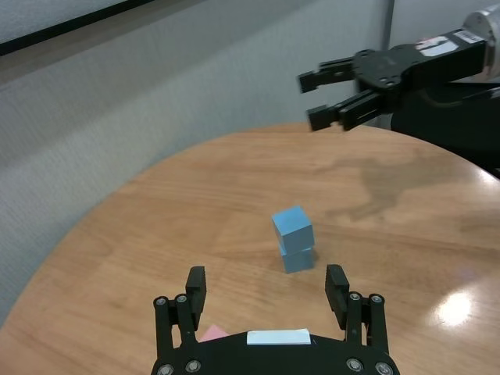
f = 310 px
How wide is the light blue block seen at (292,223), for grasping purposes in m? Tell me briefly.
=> To grasp the light blue block seen at (292,223), the gripper must open about 0.033 m.
